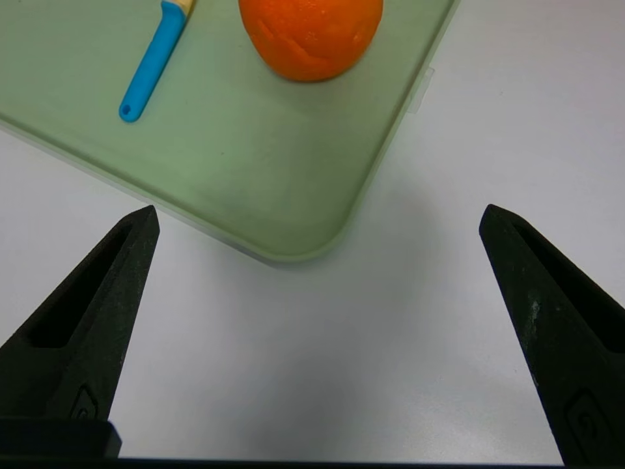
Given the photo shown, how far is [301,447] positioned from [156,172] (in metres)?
0.17

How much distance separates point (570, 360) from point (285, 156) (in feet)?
0.62

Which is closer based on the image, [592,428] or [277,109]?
[592,428]

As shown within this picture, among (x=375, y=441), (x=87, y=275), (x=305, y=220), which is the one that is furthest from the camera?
(x=305, y=220)

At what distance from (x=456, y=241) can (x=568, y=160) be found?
0.07 meters

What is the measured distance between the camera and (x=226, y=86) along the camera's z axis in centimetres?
25.7

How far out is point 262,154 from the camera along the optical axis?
0.25 m

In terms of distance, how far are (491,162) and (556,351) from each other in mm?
168

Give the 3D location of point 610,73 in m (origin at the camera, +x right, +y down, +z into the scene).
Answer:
(0.158, -0.086, 0.236)

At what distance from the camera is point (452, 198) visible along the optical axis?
231 mm

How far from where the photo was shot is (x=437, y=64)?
0.813 feet

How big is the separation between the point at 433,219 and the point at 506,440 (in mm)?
111

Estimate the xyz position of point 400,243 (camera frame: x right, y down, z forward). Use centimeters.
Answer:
(4.6, 0.5, 22.9)

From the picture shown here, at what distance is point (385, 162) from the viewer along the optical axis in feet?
0.78

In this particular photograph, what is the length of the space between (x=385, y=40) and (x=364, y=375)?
0.623 feet

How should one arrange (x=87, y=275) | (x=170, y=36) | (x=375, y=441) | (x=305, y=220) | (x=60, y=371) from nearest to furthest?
(x=60, y=371) < (x=87, y=275) < (x=375, y=441) < (x=305, y=220) < (x=170, y=36)

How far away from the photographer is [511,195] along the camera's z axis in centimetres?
22.8

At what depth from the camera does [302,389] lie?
21.8 centimetres

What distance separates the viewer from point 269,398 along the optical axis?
0.718 ft

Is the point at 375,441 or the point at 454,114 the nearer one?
the point at 375,441

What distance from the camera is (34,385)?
0.06m

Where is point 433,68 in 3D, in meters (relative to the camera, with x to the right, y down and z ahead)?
(0.069, -0.095, 0.247)
